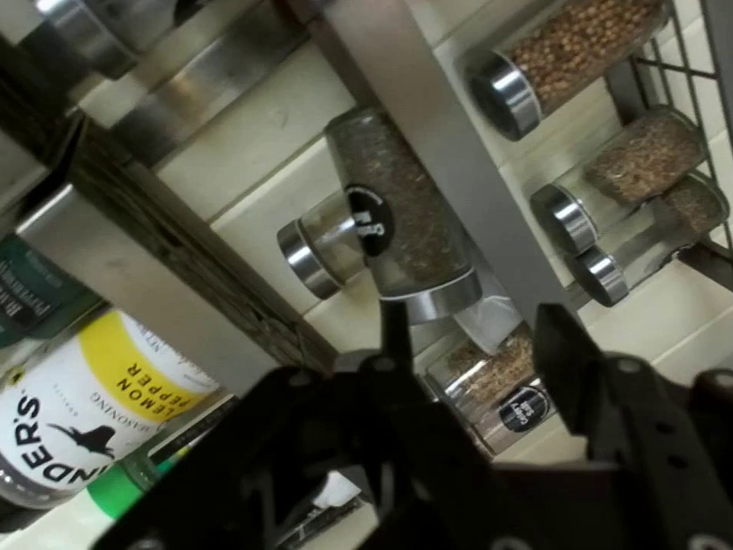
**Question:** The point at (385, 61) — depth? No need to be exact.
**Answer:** Around 19 cm

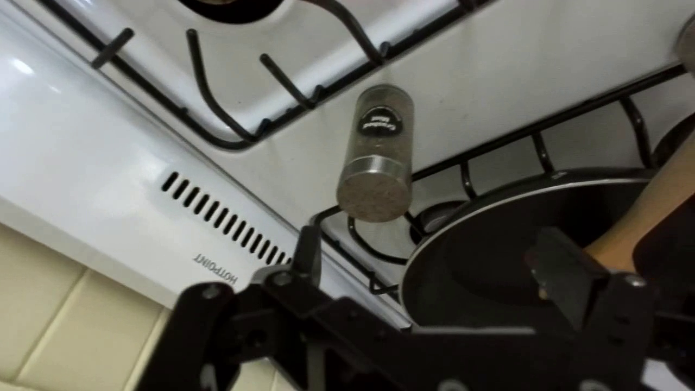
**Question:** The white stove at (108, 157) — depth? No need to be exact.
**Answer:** Around 30 cm

